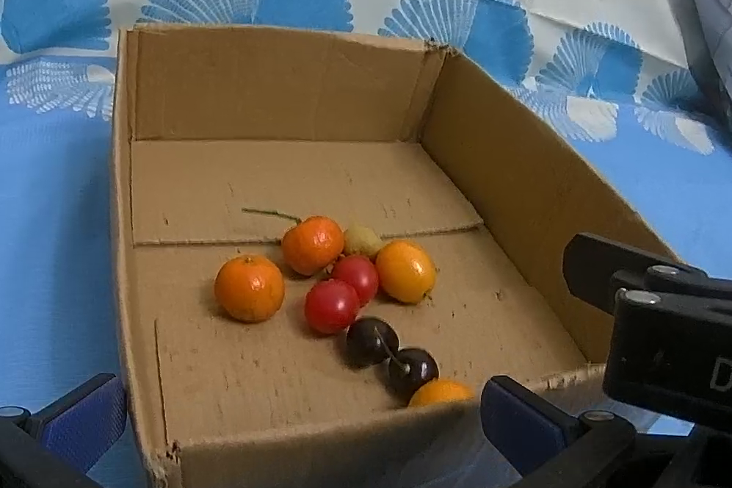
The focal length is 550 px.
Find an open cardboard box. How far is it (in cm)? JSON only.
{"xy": [506, 168], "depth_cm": 39.9}
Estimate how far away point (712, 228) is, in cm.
56.1
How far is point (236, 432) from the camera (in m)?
0.259
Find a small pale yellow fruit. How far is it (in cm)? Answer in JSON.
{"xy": [363, 240], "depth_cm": 35.5}
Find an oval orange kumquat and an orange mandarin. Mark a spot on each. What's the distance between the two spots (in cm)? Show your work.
Oval orange kumquat: at (407, 272), depth ~ 33.6 cm
Orange mandarin: at (249, 287), depth ~ 30.2 cm
Offset across the image ~ 9.4 cm
Depth offset = 33.6 - 30.2 = 3.4 cm
Distance = sqrt(offset across the image**2 + depth offset**2) = sqrt(9.4**2 + 3.4**2) = 10.0 cm
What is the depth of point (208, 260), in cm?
34.8
